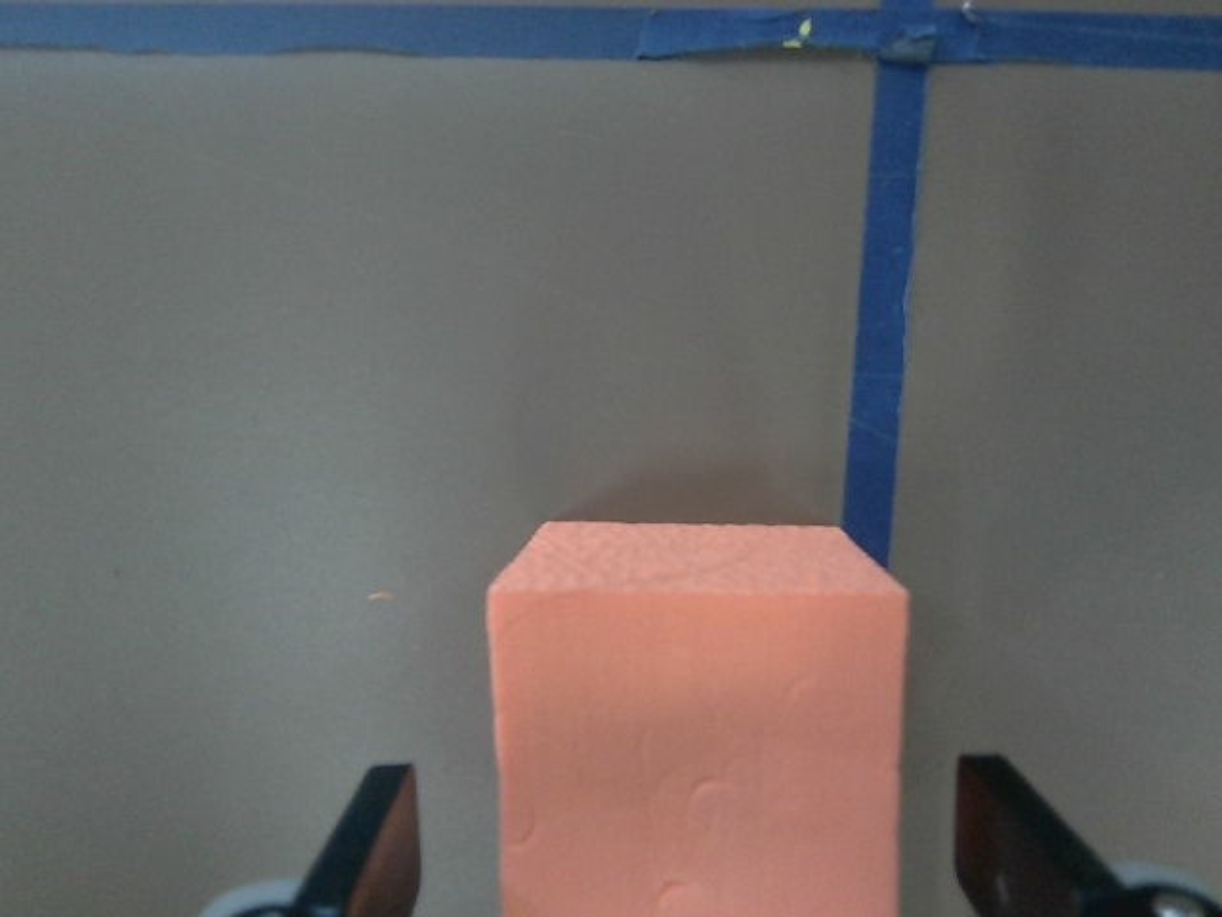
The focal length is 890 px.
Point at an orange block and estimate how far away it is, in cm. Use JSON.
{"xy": [697, 679], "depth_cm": 12.2}
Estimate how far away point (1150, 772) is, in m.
0.18
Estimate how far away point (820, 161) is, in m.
0.17
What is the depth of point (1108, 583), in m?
0.18
